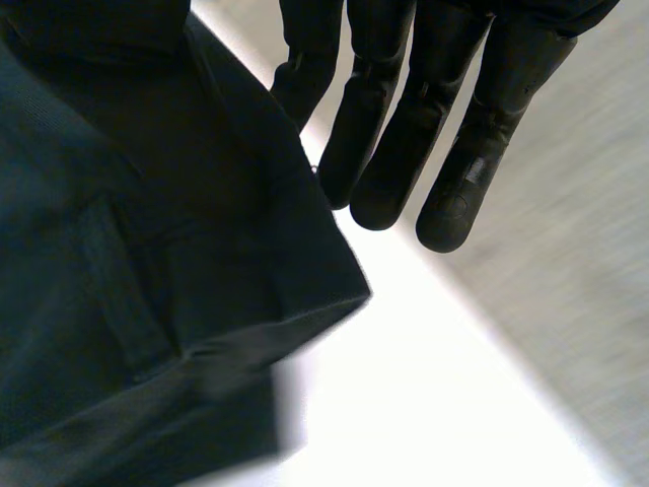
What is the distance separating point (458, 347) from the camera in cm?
50.5

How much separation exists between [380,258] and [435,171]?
0.557 feet

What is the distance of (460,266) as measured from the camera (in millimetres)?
594

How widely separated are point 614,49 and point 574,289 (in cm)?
29.5

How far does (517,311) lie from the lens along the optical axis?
55.8 cm

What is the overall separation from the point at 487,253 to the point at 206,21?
2.151 ft

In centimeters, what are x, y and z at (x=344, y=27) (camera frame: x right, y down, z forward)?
(3.8, -34.9, 65.3)

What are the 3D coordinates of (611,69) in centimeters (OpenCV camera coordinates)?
(34.8, -20.4, 47.3)

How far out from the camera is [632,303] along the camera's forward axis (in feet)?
1.591

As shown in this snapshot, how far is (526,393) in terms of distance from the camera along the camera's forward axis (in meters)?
0.531

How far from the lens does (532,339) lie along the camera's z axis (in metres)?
0.551

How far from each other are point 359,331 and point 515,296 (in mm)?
274

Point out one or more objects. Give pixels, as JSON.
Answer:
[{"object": "shorts", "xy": [123, 255]}]

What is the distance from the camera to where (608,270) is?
49.4cm

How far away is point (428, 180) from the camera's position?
0.608 meters
